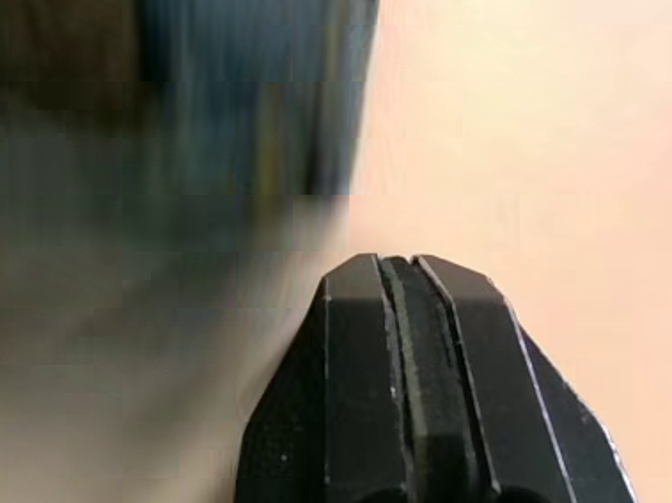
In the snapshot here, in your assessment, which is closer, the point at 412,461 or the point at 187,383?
the point at 412,461

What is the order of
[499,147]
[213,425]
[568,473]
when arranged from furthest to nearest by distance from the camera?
[499,147]
[213,425]
[568,473]

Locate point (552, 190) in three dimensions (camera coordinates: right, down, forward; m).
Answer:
(0.040, -0.011, 0.128)

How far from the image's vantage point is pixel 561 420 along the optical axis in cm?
6.2

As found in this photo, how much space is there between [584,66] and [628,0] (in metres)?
0.027

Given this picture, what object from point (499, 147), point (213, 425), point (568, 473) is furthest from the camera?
point (499, 147)

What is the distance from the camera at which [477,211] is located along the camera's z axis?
0.119m

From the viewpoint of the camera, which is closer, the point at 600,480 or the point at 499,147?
the point at 600,480

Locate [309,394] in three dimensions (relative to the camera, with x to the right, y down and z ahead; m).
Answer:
(-0.002, 0.013, 0.065)

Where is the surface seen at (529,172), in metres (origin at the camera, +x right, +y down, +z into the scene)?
(0.035, -0.014, 0.127)

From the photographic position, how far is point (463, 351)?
0.220 feet

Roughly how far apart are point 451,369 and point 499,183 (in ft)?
0.211

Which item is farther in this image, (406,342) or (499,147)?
(499,147)

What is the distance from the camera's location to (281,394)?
66 millimetres

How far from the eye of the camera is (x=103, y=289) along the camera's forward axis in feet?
0.300

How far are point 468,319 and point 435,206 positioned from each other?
0.157 ft

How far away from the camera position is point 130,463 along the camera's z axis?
0.283 ft

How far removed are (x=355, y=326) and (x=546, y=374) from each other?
0.019 m

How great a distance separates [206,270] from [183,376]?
0.048ft

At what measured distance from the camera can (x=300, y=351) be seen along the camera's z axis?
2.76 inches

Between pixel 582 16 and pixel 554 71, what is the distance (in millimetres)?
20

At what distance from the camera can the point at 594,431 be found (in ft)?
0.205

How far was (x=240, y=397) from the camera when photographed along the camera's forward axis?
9.3cm
